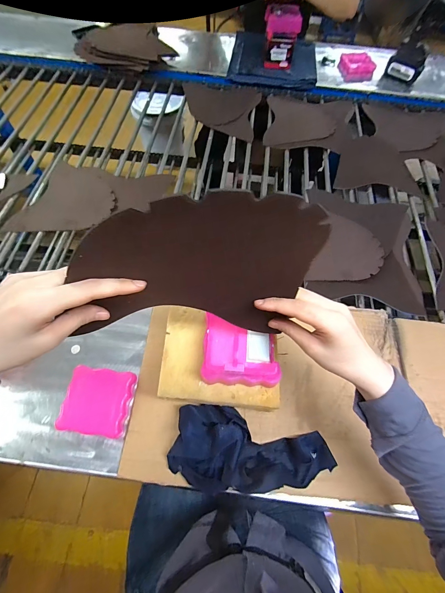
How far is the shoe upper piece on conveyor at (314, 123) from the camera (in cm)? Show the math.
Endpoints: (267, 129), (352, 135)
Physical size ~ 26.8 cm
Size in the image = sqrt((352 - 267)**2 + (135 - 129)**2) = 85 px
Focal length ~ 280 px
Distance = focal length * physical size / size in the image = 280 * 26.8 / 85 = 88.3 cm
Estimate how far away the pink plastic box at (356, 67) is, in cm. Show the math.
Endpoints: (337, 66), (376, 66)
Physical size ~ 14.3 cm
Size in the image = 376 - 337 = 39 px
Distance = focal length * physical size / size in the image = 280 * 14.3 / 39 = 102.7 cm
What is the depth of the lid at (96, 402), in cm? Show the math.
Endpoints: (61, 404), (129, 414)
Physical size ~ 11.9 cm
Size in the image = sqrt((129 - 61)**2 + (414 - 404)**2) = 69 px
Distance = focal length * physical size / size in the image = 280 * 11.9 / 69 = 48.3 cm
